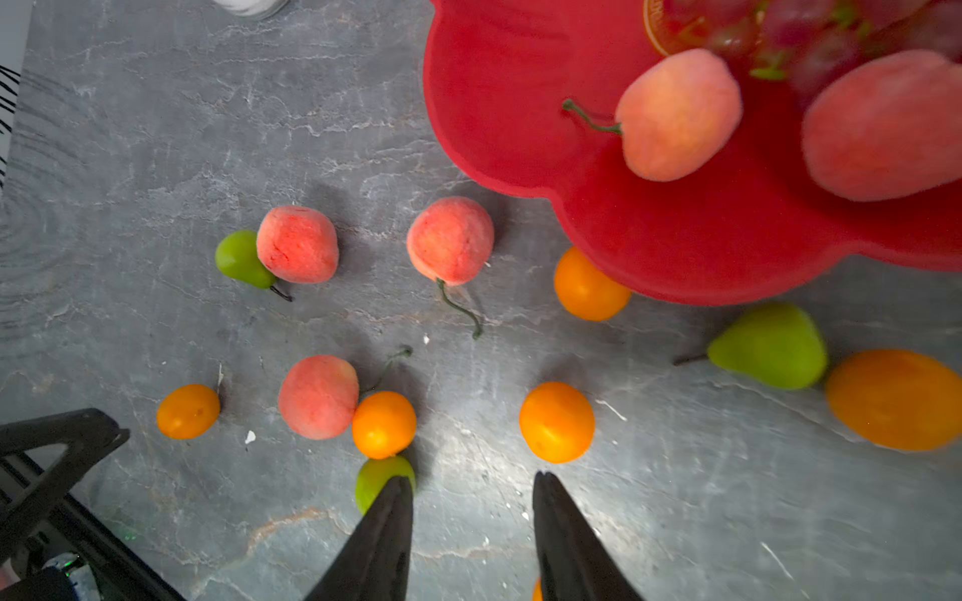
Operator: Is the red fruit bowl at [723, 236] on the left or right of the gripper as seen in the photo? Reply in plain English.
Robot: Relative to the end effector, the red fruit bowl at [723, 236] falls on the right.
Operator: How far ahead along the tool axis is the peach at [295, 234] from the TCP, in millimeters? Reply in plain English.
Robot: Projected onto the approach axis, the distance from the fingertips to the peach at [295, 234] comes to 113mm.
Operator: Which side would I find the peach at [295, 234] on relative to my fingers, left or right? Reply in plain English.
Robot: Compared with the jaws, the peach at [295, 234] is off to the left.
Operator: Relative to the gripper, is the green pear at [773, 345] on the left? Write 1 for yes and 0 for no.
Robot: 0
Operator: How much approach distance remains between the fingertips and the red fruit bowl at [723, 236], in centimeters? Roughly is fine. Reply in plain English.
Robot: The approach-axis offset between the TCP and the red fruit bowl at [723, 236] is 5cm.
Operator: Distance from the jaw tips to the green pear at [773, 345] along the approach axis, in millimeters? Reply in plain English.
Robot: The forward offset of the green pear at [773, 345] from the gripper's fingertips along the tool axis is 37mm.
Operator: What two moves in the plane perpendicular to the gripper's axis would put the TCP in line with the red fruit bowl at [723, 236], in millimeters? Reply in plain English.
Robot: The in-plane displacement from the gripper axis to the red fruit bowl at [723, 236] amounts to 93mm right and 52mm up.
